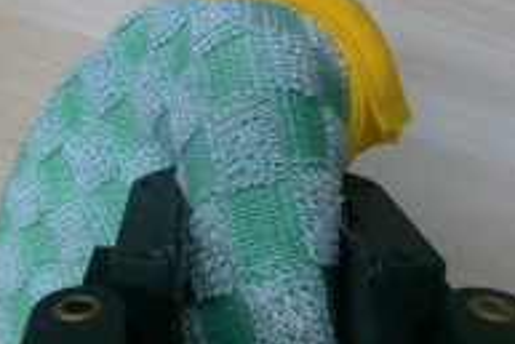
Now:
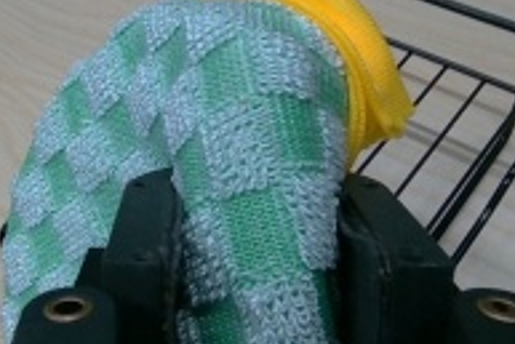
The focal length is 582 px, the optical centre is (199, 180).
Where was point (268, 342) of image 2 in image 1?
moved
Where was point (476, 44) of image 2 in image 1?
out of view
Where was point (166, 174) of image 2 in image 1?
moved
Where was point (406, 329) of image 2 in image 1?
on the gripper
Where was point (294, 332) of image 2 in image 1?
moved
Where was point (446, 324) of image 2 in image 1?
on the gripper
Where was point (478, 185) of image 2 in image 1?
out of view
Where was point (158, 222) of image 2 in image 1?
on the gripper
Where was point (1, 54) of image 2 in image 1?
out of view
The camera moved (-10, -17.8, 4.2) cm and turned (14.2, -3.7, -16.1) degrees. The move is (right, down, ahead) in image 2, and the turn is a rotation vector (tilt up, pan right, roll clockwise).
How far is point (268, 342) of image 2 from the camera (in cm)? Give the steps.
Match in image 1: it moved, so can't triangulate
Depth: about 7.8 cm
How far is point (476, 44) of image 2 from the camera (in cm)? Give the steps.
Match in image 1: out of view, so can't triangulate
Depth: about 31.1 cm
